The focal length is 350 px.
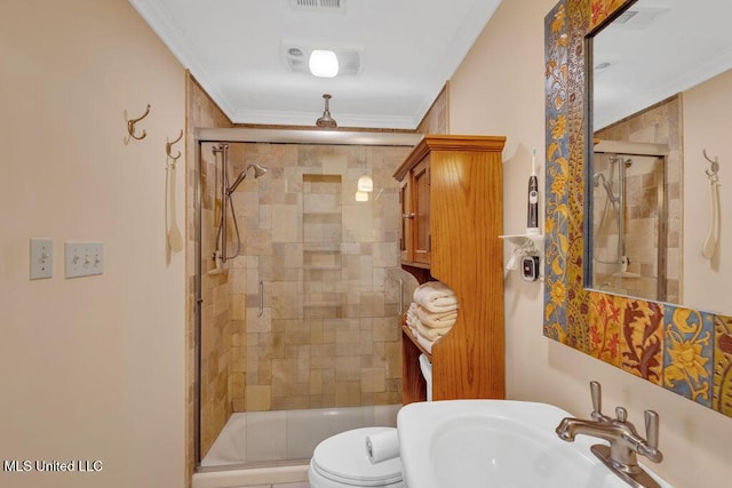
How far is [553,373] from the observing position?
3.59 ft

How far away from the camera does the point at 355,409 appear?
252 centimetres

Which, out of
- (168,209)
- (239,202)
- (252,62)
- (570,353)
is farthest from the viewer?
(239,202)

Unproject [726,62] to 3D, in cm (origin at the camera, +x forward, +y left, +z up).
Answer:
(59, -61, 31)

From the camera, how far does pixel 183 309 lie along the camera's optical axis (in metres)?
1.94

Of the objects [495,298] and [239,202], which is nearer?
[495,298]

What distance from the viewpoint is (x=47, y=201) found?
39.8 inches

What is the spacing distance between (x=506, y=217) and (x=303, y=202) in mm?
1528

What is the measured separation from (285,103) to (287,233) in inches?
39.0

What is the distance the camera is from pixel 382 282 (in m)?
2.62

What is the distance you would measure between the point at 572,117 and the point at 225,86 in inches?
85.8

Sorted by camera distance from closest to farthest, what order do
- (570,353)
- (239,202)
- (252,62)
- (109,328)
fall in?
(570,353) < (109,328) < (252,62) < (239,202)

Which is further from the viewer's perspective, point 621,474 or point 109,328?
point 109,328

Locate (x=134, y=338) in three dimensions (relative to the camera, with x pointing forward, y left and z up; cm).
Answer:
(145, 96, -39)

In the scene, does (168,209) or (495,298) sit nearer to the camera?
(495,298)

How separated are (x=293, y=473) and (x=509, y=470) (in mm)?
1619

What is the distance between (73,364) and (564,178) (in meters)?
1.60

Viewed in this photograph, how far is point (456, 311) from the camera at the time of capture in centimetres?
133

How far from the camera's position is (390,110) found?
9.12 ft

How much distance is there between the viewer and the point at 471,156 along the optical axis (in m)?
1.33

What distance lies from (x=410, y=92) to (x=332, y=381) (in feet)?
7.01

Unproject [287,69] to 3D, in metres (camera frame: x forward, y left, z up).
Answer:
(2.11, 0.47, 1.05)

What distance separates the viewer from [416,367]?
196 centimetres
